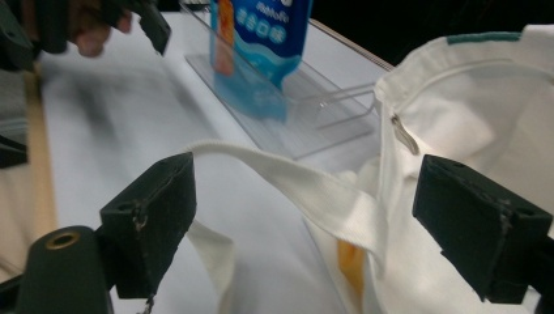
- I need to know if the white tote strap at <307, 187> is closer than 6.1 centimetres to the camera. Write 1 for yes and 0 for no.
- 0
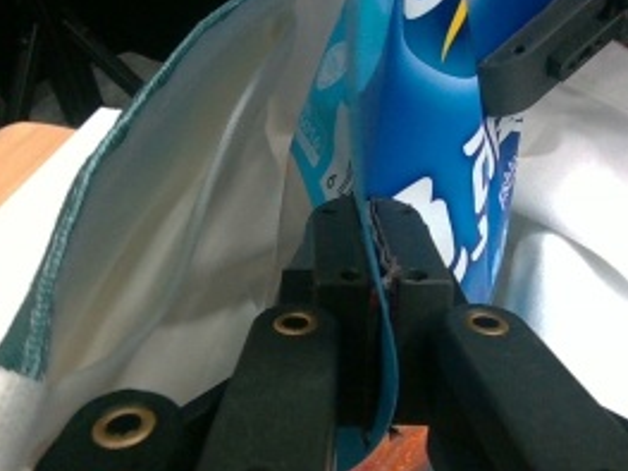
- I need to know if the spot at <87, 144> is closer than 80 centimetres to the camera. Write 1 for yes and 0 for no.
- 1
